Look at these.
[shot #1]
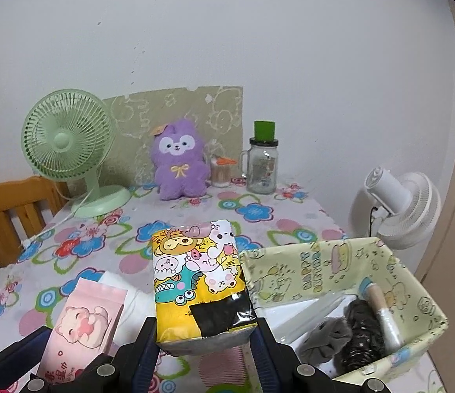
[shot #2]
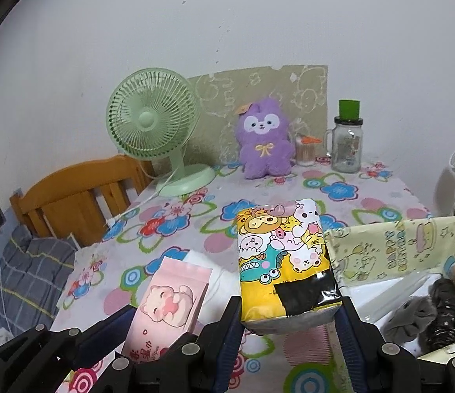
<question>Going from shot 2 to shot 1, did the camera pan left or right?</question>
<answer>right</answer>
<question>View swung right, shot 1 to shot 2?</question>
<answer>no</answer>
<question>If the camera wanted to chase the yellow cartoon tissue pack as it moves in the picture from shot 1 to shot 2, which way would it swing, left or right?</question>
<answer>right</answer>
